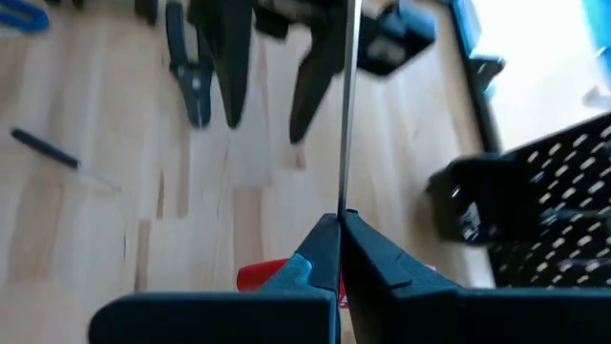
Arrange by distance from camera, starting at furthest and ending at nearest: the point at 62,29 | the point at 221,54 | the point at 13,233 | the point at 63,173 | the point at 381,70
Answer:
the point at 62,29
the point at 63,173
the point at 13,233
the point at 381,70
the point at 221,54

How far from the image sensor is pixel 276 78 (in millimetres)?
392

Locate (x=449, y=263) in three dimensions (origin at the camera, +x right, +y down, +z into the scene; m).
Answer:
(0.184, 0.121, 0.414)

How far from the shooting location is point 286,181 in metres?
0.357

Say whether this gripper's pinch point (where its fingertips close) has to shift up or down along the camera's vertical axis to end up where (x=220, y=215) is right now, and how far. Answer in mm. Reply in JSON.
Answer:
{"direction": "down", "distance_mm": 25}

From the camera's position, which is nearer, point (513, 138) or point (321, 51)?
point (321, 51)

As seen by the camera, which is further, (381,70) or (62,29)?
(62,29)

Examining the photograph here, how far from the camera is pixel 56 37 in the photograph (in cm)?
30.5

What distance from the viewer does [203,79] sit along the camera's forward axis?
344mm

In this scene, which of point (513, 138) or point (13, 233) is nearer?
point (13, 233)

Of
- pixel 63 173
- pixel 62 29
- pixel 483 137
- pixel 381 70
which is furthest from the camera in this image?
pixel 483 137

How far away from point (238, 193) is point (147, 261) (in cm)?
10.5

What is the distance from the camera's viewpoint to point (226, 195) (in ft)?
1.068

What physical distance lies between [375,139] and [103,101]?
0.320m

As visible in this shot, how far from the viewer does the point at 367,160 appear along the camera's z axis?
0.410 metres

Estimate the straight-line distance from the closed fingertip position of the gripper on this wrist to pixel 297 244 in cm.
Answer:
24.0

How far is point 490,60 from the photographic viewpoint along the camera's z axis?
0.536 m

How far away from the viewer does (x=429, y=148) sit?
46.2 cm

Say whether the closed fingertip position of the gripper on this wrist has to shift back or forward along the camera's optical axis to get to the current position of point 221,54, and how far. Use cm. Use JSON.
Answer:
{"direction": "forward", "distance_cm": 4.1}

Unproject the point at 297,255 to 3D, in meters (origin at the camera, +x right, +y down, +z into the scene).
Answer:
(-0.003, 0.019, 0.073)

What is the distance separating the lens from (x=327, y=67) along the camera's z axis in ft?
0.541

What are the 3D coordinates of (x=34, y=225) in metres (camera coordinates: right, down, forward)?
(-0.232, 0.044, 0.257)

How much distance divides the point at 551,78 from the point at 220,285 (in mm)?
796

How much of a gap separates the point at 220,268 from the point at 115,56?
0.808 feet

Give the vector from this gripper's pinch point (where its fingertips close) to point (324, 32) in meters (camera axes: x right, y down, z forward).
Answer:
(-0.004, -0.097, 0.063)

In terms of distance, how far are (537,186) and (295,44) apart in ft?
1.150

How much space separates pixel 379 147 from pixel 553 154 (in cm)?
19.7
